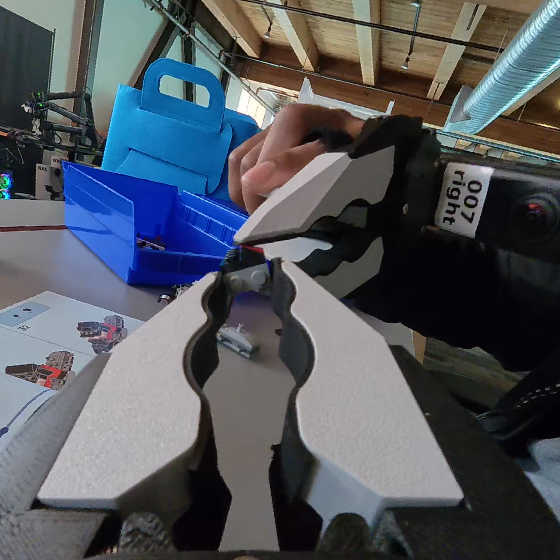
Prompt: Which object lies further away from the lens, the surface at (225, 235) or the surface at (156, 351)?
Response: surface at (225, 235)

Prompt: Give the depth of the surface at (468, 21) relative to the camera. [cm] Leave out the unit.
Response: 470.3

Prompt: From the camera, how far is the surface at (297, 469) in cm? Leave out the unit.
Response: 7.0

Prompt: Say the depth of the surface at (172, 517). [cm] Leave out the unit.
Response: 7.0

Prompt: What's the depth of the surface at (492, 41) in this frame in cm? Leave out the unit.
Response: 537.8

